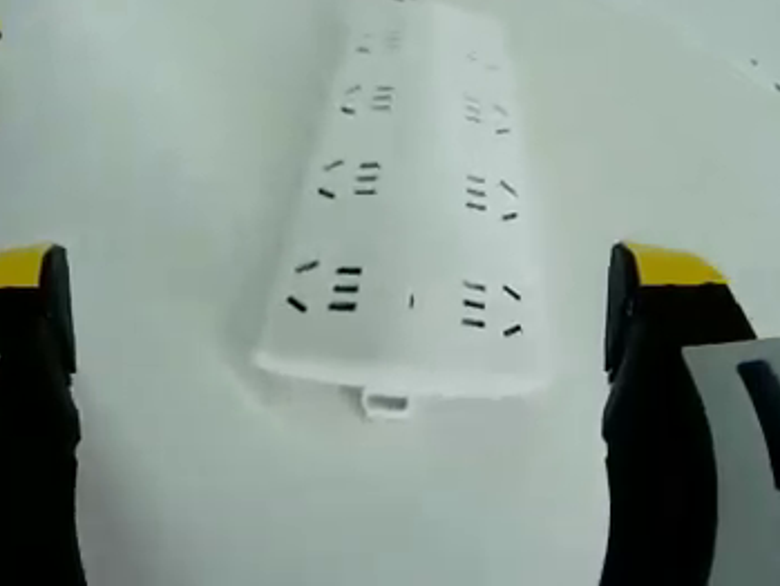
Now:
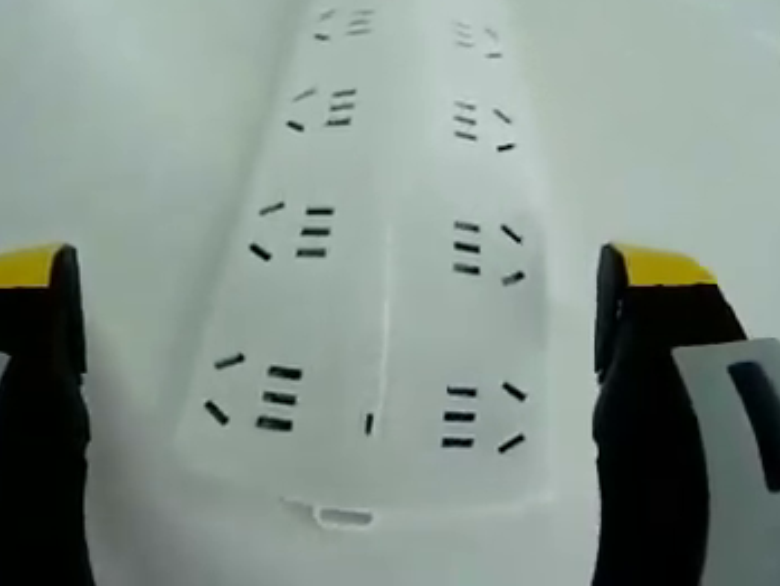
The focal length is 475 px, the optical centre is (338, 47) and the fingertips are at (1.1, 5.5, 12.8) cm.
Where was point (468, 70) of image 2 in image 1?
[476, 94]
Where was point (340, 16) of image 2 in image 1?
[368, 46]
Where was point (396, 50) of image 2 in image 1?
[417, 76]
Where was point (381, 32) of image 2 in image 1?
[404, 60]
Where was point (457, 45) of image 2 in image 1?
[467, 73]
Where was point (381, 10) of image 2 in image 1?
[403, 40]
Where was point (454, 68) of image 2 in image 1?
[464, 93]
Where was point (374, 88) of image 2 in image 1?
[398, 111]
